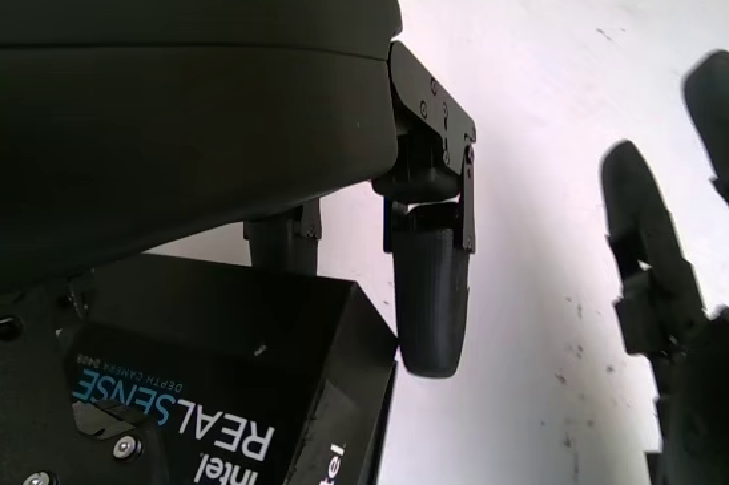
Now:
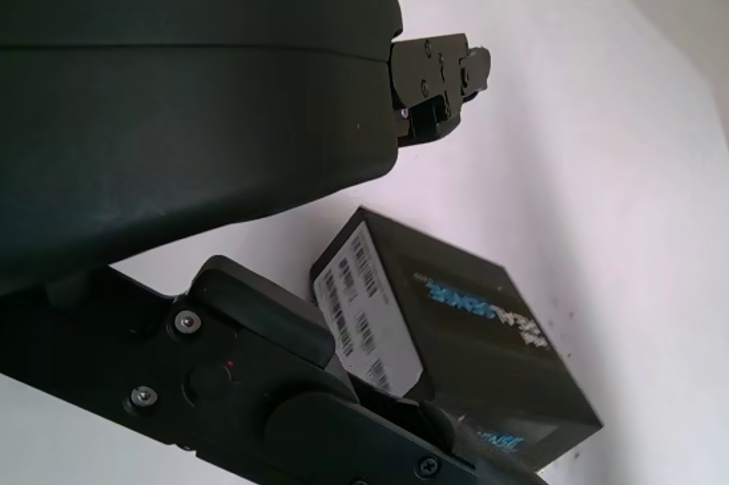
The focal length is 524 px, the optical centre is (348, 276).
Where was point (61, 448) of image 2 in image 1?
out of view
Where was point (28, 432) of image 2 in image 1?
out of view
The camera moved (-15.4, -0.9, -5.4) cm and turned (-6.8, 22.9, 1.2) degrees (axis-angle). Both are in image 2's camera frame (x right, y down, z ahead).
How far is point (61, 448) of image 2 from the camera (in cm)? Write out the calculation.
In image 1: out of view, so can't triangulate
Estimated depth ≈ 16.7 cm
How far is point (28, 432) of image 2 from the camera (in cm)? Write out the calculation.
In image 1: out of view, so can't triangulate
Estimated depth ≈ 16.3 cm
